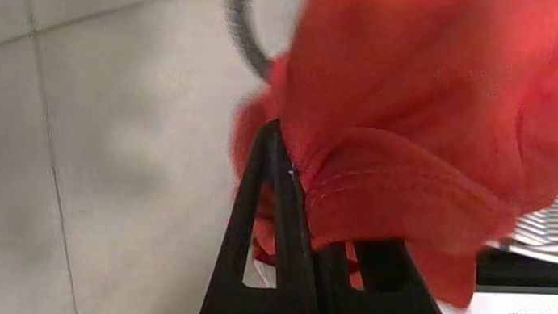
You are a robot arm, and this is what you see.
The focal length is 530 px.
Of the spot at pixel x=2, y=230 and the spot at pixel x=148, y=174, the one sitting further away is the spot at pixel x=2, y=230.
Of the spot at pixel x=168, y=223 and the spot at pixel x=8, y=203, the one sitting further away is the spot at pixel x=8, y=203.
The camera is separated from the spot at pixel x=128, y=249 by 88.1 cm.
